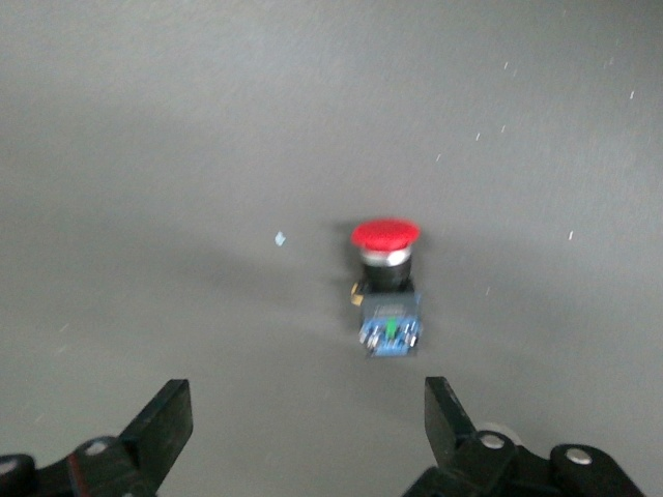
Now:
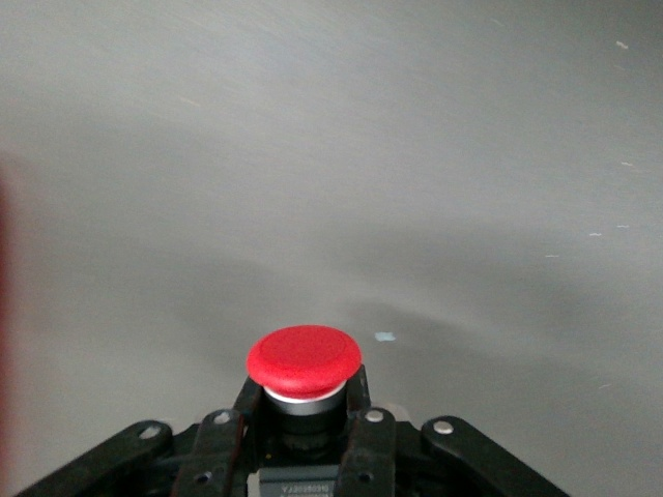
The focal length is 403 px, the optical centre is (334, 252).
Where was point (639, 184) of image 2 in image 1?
[520, 88]
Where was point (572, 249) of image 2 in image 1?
[460, 152]
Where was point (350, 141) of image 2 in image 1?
[248, 35]
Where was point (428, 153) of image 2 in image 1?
[323, 50]
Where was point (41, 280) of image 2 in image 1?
out of view
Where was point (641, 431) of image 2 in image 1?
[523, 334]
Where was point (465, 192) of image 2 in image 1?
[359, 91]
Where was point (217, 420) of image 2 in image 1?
on the gripper
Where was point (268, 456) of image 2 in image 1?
moved
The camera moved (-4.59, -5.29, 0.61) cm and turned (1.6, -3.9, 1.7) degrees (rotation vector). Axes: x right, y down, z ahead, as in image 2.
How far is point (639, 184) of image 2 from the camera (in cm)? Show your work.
Same point in image 1: (520, 88)
Lens distortion: small
Without the rotation = (520, 88) rotated by (-1.6, 3.9, -1.7) degrees = (547, 90)
Parallax in y = 90 - 184 = -94 px
Pixels from centre = 90 - 252 = -162 px
Depth = (focal length × move down - pixels from centre × move ahead) / parallax = (403 × (-5.29) - (-162) × 0.61) / (-94) = (-2131.87 - (-98.82)) / (-94) = -2033.05 / (-94) = 21.6 cm
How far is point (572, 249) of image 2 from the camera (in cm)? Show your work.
Same point in image 1: (460, 152)
Lens distortion: small
Without the rotation = (460, 152) rotated by (-1.6, 3.9, -1.7) degrees = (487, 157)
Parallax in y = 157 - 249 = -92 px
Pixels from centre = 157 - 252 = -95 px
Depth = (focal length × move down - pixels from centre × move ahead) / parallax = (403 × (-5.29) - (-95) × 0.61) / (-92) = (-2131.87 - (-57.95)) / (-92) = -2073.92 / (-92) = 22.5 cm
